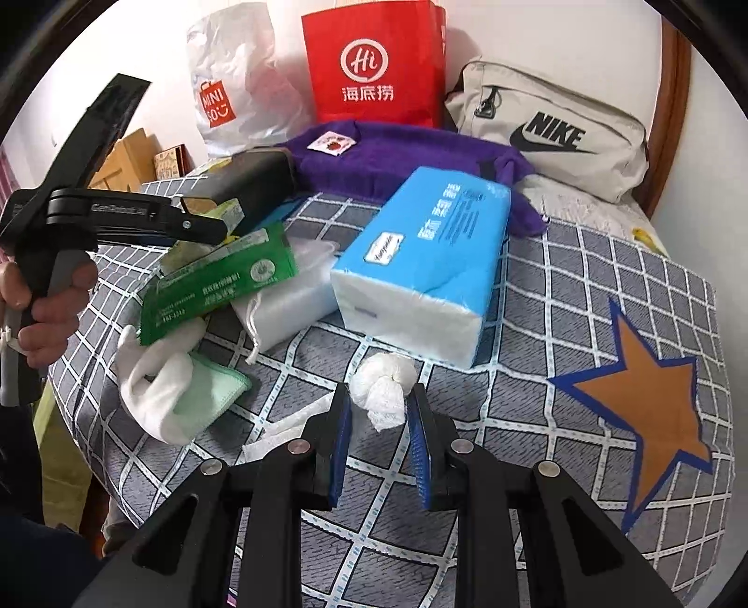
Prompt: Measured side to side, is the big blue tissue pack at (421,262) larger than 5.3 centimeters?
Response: yep

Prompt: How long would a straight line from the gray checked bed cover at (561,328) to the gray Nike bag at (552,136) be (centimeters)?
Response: 32.4 centimeters

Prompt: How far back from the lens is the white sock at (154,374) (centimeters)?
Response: 14.1 centimeters

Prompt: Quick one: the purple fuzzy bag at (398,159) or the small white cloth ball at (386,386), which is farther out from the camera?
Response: the purple fuzzy bag

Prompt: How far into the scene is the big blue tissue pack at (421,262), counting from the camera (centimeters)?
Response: 15.1 centimeters

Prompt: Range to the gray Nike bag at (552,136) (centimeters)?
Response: 30.7 centimeters

